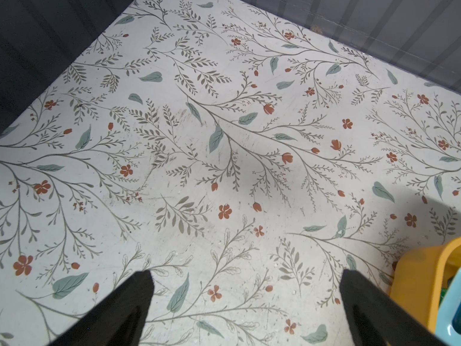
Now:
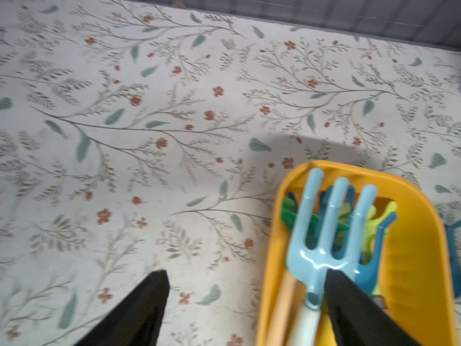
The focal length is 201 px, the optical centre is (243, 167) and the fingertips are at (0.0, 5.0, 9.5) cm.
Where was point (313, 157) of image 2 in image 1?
[439, 224]
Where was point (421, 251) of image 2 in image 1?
out of view
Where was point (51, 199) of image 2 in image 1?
[180, 178]
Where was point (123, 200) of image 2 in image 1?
[244, 202]
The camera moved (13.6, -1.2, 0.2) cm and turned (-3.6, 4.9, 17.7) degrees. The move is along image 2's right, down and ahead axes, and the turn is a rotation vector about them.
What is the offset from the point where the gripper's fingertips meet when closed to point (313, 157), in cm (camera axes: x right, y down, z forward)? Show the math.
Same point in image 1: (439, 224)
Lens distortion: small
With the camera's turn undone = (439, 224) rotated by (3.6, -4.9, -17.7) degrees = (412, 153)
Shift in x = 412 - 313 = 99 px
Pixels from centre = 412 - 243 = 169 px
Depth = (focal length × move right - pixels from centre × move ahead) / shift = (201 × 13.6 - 169 × 0.2) / 99 = (2733.6 - 33.8) / 99 = 2699.8 / 99 = 27.3 cm
Right of the camera ≈ 9.5 cm
Down from the camera ≈ -1.2 cm
From the fingertips = (right, down, depth) - fingertips = (9.5, -1.2, 27.3) - (0.0, 5.0, 9.5) = (9.5, -6.2, 17.8) cm
Between the fingers? no
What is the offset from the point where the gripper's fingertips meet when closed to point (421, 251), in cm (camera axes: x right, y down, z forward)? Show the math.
Same point in image 1: out of view, so can't triangulate
Estimated depth ≈ 19.8 cm
Right of the camera ≈ 17.6 cm
Down from the camera ≈ 7.8 cm
From the fingertips = (right, down, depth) - fingertips = (17.6, 7.8, 19.8) - (0.0, 5.0, 9.5) = (17.6, 2.8, 10.3) cm
Between the fingers? no
